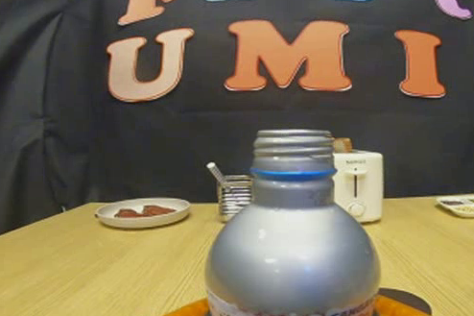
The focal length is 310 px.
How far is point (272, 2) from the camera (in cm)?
68.3
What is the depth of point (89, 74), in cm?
74.2
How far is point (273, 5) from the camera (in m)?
0.68
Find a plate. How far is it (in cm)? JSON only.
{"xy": [122, 222], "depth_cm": 49.2}
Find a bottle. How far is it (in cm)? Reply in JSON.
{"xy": [293, 265], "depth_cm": 9.1}
